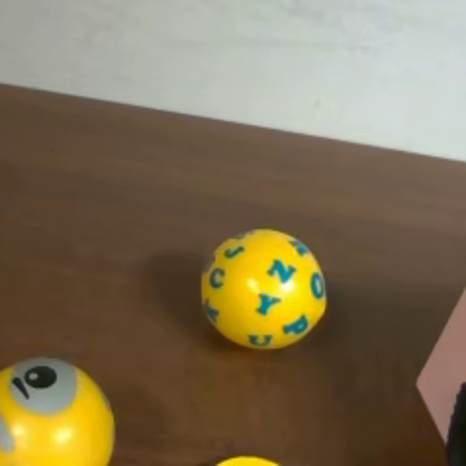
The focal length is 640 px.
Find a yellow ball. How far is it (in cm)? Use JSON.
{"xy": [263, 286], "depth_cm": 31.8}
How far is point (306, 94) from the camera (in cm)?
60.6
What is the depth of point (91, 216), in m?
0.446
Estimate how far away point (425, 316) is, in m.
0.404
